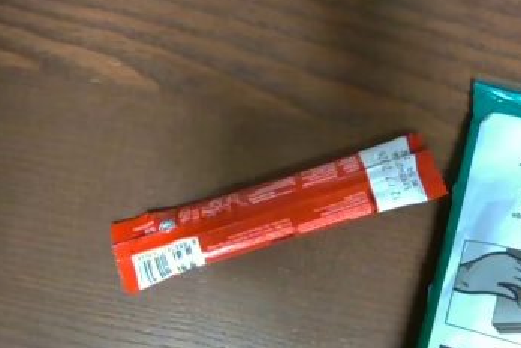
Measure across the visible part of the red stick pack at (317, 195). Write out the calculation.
Actual size ~ 15.7 cm
Endpoints: (117, 259), (432, 160)
Size in the image = sqrt((432 - 117)**2 + (259 - 160)**2) = 330 px
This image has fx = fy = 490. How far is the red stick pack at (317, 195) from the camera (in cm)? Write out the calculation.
Distance from the camera = focal length * actual size / size in the image = 490 * 15.7 / 330 = 23.3 cm
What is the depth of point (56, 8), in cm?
24.4
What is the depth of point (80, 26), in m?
0.244
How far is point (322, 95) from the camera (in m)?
0.243
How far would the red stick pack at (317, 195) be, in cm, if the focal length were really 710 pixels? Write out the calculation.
Distance from the camera = focal length * actual size / size in the image = 710 * 15.7 / 330 = 33.8 cm
